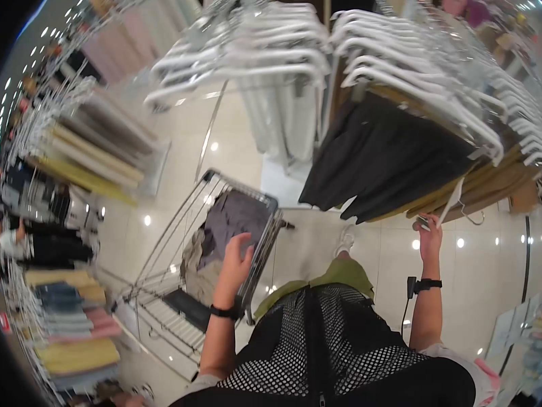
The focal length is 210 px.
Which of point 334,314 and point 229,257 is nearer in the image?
point 334,314

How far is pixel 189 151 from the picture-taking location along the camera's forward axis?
182.0cm

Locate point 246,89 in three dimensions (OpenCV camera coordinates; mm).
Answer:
(-118, -503, 825)

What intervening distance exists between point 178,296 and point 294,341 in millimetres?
788

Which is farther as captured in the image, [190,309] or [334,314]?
[190,309]

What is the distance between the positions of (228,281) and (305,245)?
107.5 cm

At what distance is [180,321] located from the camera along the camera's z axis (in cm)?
74.6

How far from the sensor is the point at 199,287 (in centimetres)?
91.7

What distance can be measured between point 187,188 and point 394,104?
1742mm

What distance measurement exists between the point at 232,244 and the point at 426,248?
1.899 ft

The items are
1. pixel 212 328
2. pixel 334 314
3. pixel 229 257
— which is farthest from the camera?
pixel 229 257

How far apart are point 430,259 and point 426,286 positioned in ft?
0.275

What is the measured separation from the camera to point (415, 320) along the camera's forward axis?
40.7 centimetres

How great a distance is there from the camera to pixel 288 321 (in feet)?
1.182

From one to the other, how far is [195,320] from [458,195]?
42.43 inches

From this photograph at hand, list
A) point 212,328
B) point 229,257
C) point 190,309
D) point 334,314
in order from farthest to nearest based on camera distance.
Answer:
1. point 190,309
2. point 229,257
3. point 212,328
4. point 334,314

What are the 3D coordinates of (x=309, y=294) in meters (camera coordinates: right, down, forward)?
(0.083, 0.206, 0.437)

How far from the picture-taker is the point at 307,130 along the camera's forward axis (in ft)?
3.626

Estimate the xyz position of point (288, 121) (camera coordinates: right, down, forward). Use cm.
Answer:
(8.6, -43.4, 104.6)

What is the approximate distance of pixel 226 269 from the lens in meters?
0.485

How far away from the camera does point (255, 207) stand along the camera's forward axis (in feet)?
3.305

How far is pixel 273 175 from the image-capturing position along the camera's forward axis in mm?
1572

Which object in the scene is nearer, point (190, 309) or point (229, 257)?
point (229, 257)
